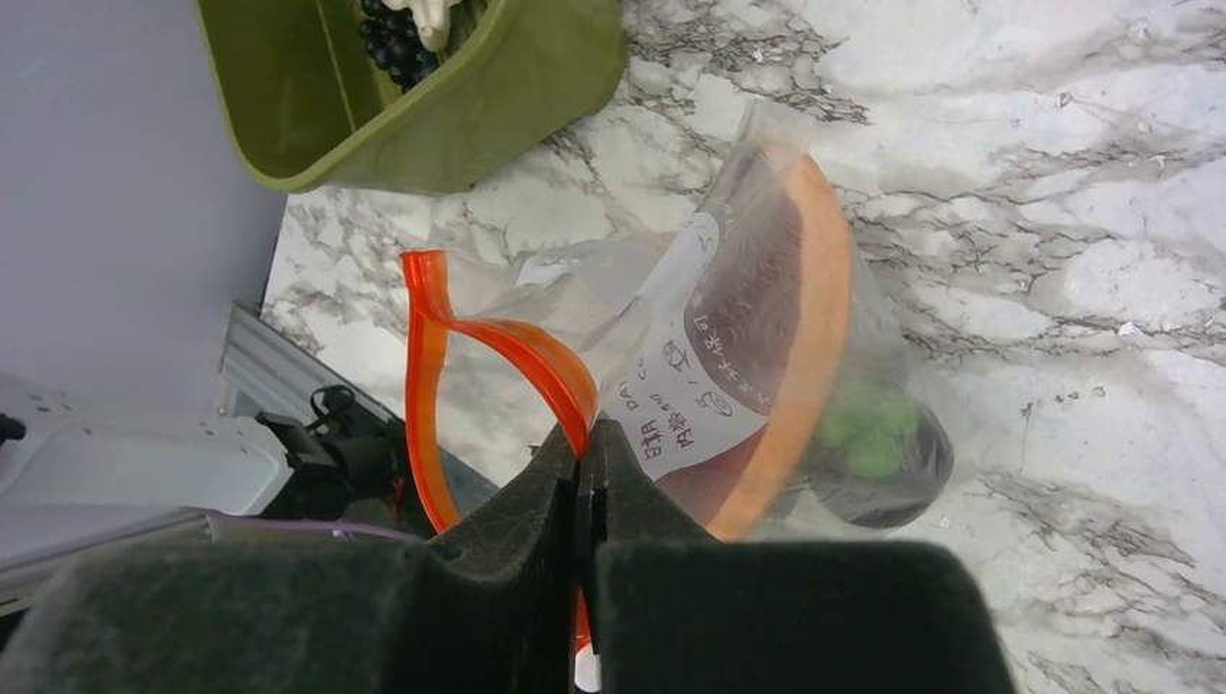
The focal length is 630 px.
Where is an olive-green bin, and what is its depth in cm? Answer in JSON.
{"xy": [330, 126], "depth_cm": 51.7}
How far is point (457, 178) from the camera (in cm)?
49.1
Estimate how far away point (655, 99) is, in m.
0.467
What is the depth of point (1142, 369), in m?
0.340
